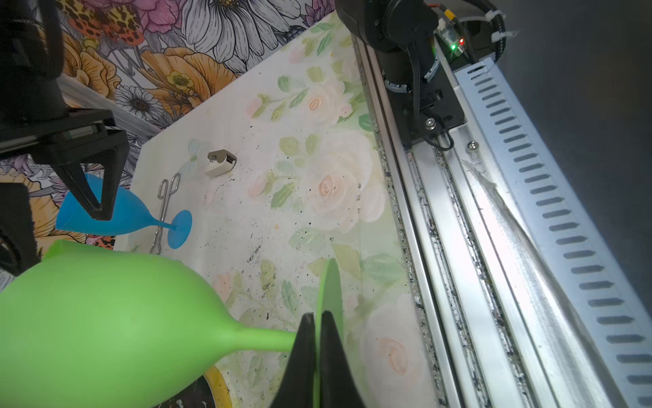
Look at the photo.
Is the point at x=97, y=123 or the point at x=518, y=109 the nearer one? The point at x=97, y=123, by the look of it.
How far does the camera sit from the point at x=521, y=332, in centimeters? Around 19 centimeters.
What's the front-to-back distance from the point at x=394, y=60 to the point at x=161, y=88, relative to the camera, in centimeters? 39 centimeters.
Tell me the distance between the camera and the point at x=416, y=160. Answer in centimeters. Estimated at 28 centimeters.
